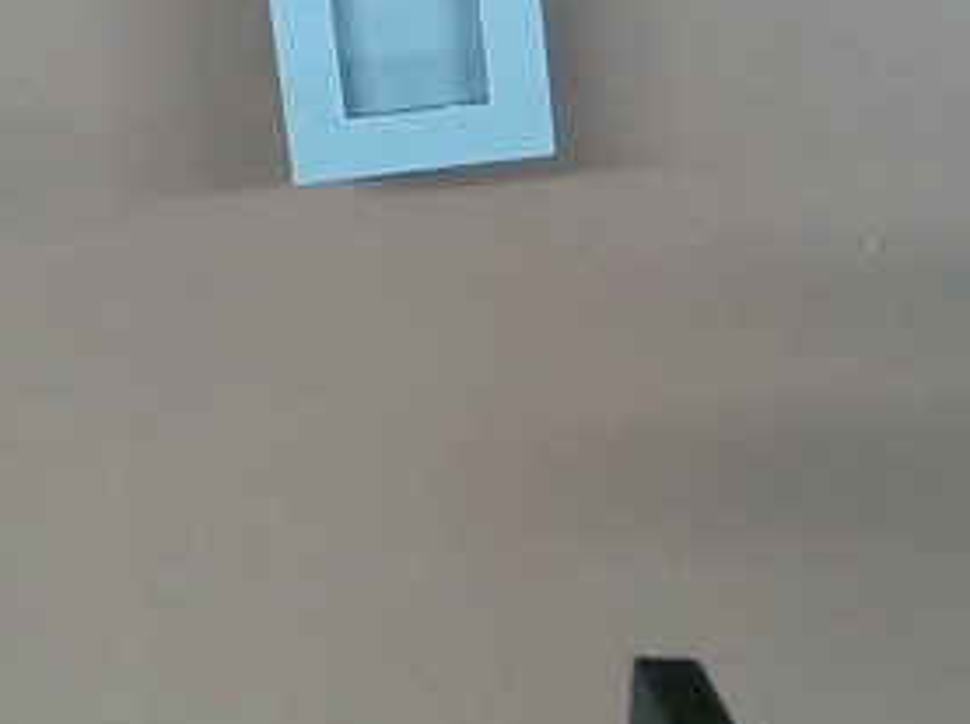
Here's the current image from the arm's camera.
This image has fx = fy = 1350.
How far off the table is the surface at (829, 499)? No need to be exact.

approx. 0 in

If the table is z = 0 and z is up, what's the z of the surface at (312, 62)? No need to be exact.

approx. 3 in

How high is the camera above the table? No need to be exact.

approx. 21 in

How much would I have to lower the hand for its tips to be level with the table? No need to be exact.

approx. 15 in

